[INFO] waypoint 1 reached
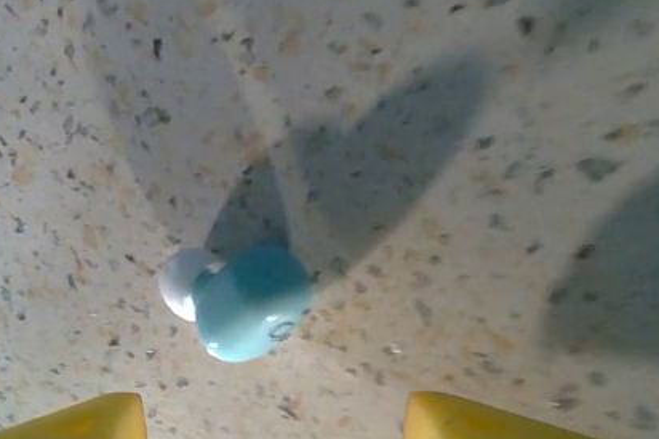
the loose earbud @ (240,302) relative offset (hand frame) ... Left by 0.5 cm, then up by 1.4 cm, then forward by 1.1 cm.
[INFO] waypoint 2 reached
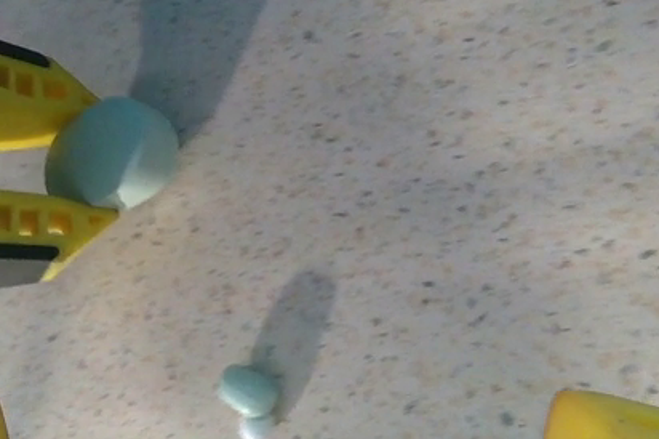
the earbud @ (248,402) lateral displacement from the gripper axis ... Left by 0.7 cm.
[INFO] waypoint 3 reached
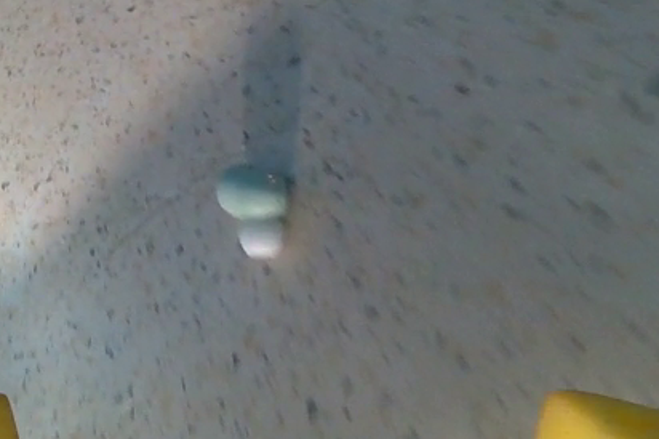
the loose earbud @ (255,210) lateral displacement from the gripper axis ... Left by 0.4 cm.
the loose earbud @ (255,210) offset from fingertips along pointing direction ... 8.0 cm.
